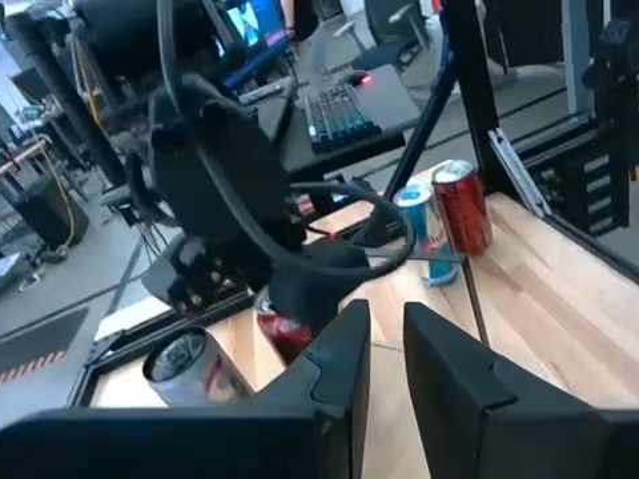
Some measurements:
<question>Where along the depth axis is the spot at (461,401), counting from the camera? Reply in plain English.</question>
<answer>Around 6.6 centimetres.</answer>
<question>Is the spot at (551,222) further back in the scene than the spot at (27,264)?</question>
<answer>no</answer>
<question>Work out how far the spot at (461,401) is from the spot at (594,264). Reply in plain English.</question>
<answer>They're about 52.7 centimetres apart.</answer>
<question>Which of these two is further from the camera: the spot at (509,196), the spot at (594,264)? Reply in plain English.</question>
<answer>The farther one is the spot at (509,196).</answer>
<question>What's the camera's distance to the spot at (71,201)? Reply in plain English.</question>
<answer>About 427.8 centimetres from the camera.</answer>
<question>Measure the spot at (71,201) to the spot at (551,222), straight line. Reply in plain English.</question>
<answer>Around 458.8 centimetres.</answer>
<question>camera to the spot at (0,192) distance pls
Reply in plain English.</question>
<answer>Looks like 406.9 centimetres.</answer>
